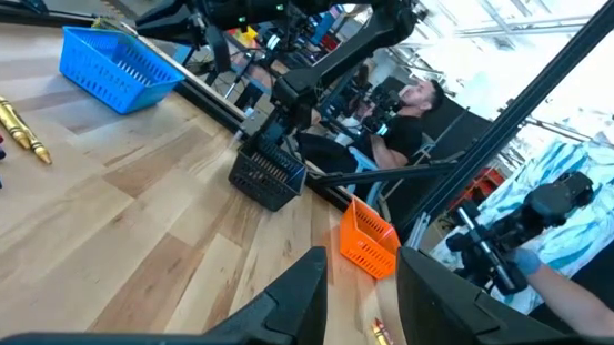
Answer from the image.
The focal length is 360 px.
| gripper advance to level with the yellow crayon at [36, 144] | 0.226 m |
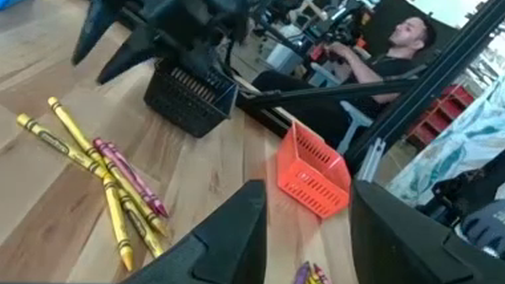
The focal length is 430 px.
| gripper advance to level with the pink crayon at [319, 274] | 0.301 m |
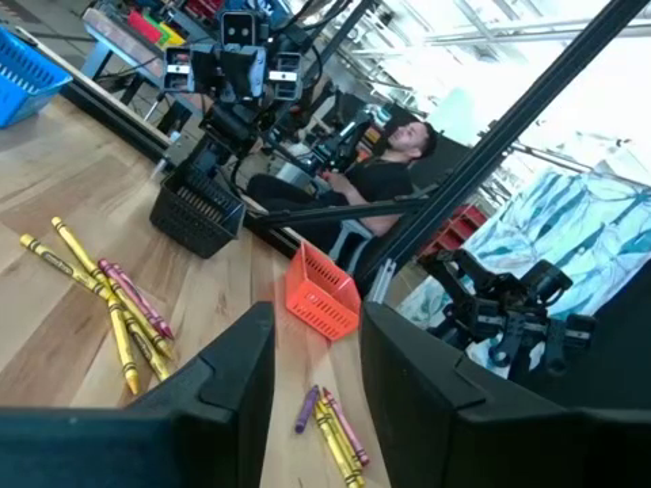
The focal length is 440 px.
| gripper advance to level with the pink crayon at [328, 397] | 0.301 m |
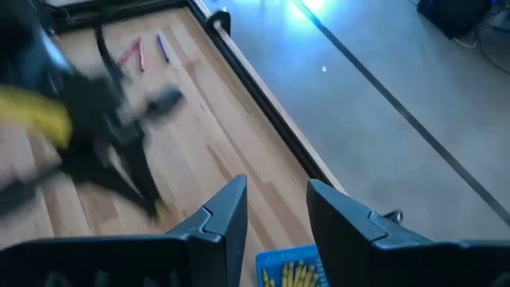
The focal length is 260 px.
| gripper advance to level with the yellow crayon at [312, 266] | 0.213 m |
